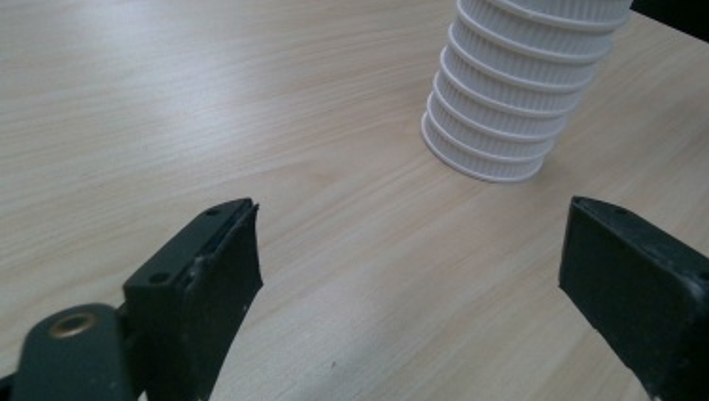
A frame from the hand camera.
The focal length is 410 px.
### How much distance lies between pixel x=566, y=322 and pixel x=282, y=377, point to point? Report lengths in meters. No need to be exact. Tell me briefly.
From pixel x=566, y=322 to pixel x=282, y=377 it is 0.12m.

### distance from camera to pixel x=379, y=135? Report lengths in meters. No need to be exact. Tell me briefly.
The camera sees pixel x=379, y=135 at a depth of 0.25m.

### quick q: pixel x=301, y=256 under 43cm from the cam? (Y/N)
Y.

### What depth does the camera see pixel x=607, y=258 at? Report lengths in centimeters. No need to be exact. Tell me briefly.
Along the camera's viewing axis, pixel x=607, y=258 is 8cm out.

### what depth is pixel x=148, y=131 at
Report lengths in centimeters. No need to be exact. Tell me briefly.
In this image, the depth of pixel x=148, y=131 is roughly 22cm.

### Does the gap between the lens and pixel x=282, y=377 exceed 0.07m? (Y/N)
Y.

